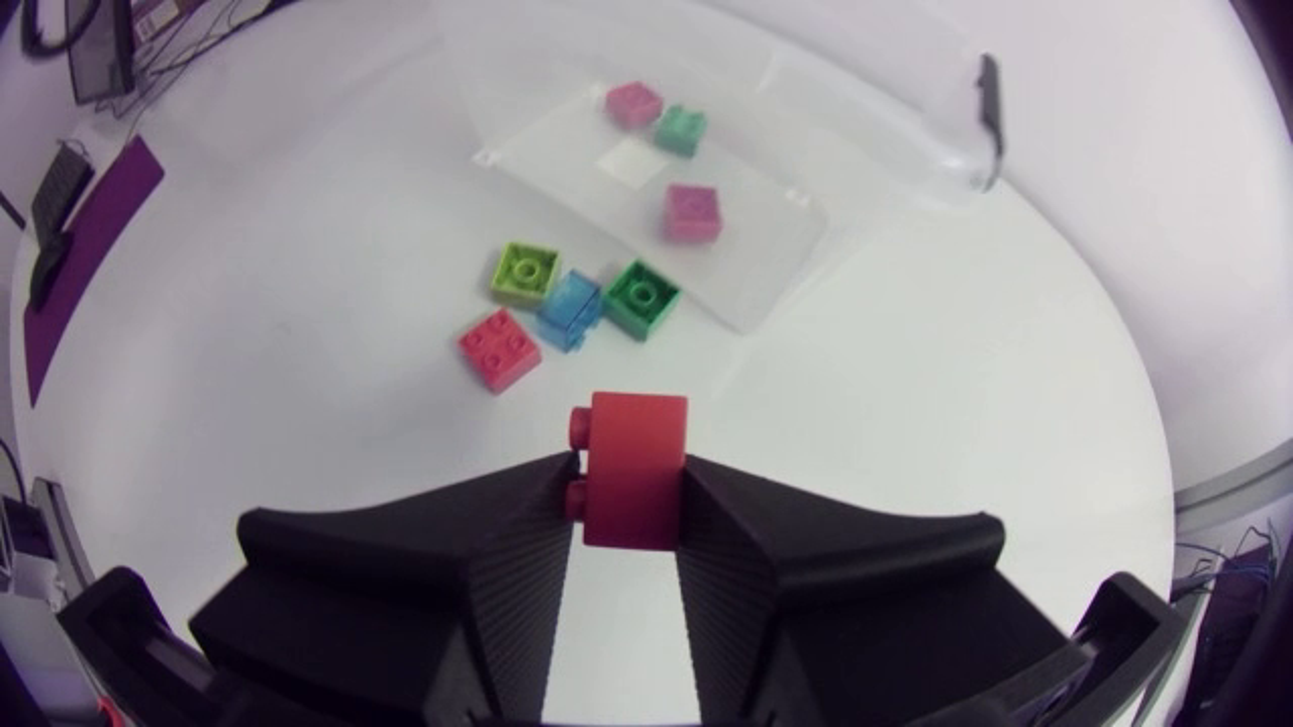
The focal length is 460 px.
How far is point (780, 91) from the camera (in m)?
0.110
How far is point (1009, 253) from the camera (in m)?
0.336
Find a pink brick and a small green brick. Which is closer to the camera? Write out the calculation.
Pink brick: pixel (635, 104), depth ≈ 16.9 cm
Small green brick: pixel (639, 299), depth ≈ 25.7 cm
Comparison: 16.9 < 25.7
Closer: pink brick
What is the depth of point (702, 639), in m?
0.069
